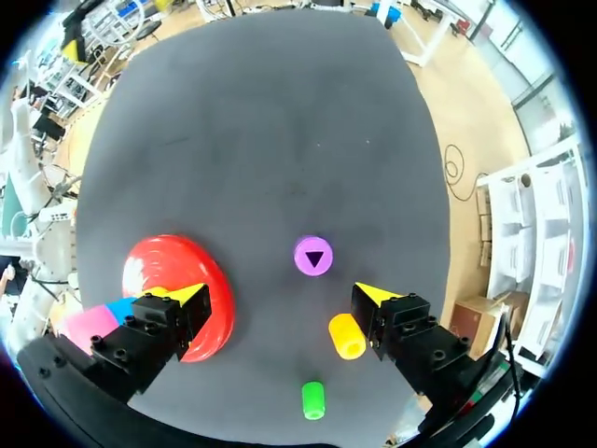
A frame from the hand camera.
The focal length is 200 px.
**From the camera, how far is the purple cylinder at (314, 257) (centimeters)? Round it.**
Maybe 16 cm.

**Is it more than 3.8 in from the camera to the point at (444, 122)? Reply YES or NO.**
YES

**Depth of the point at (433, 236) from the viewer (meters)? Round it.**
Looks like 0.20 m.

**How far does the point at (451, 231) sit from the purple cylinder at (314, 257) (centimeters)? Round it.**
approx 20 cm

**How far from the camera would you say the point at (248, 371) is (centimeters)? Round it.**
It's roughly 20 cm from the lens.

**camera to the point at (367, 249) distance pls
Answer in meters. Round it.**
The point at (367, 249) sits about 0.21 m away.

